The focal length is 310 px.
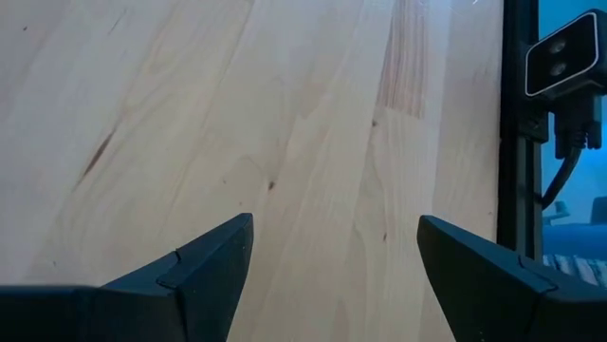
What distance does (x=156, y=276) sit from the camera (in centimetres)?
6.2

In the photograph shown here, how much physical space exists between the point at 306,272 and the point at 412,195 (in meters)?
0.08

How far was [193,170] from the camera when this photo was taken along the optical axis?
0.528 feet

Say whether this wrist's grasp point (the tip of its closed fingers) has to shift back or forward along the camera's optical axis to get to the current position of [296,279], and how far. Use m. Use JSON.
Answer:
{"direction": "forward", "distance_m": 0.047}

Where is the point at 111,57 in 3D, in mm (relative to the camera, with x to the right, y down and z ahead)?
(-108, -65, 169)

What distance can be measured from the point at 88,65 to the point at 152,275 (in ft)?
0.51

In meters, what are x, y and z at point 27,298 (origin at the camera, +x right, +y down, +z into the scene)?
(-0.032, 0.014, 0.035)

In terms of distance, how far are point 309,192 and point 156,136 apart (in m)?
0.09

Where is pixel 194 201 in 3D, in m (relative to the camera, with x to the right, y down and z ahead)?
(-0.057, 0.014, 0.156)

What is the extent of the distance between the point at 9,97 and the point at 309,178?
15.6cm

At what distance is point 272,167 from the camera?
17.1 cm

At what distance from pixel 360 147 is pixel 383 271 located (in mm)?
72

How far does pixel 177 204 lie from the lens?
15.4 centimetres

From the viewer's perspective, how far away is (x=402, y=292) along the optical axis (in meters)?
0.17

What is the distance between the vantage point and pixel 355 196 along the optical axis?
0.18 metres

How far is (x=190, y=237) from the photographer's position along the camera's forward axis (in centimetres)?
15.1

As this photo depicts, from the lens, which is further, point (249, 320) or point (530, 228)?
point (530, 228)

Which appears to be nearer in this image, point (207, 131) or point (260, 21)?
point (207, 131)

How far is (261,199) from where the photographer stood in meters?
0.16

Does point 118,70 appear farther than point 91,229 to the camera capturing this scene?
Yes

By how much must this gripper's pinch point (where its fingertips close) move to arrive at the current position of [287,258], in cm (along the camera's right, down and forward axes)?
(-2.0, 2.5, 4.9)

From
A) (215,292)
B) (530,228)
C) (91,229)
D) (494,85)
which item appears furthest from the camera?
(494,85)

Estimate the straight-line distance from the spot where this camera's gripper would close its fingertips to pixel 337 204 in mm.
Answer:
64

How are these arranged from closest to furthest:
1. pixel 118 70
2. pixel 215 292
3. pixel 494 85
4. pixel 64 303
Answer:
pixel 64 303, pixel 215 292, pixel 118 70, pixel 494 85

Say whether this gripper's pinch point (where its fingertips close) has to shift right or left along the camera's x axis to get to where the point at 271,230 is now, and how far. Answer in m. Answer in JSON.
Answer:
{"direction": "left", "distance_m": 0.028}

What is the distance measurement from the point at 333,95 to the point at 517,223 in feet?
0.47

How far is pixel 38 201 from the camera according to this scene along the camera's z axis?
14.1 centimetres
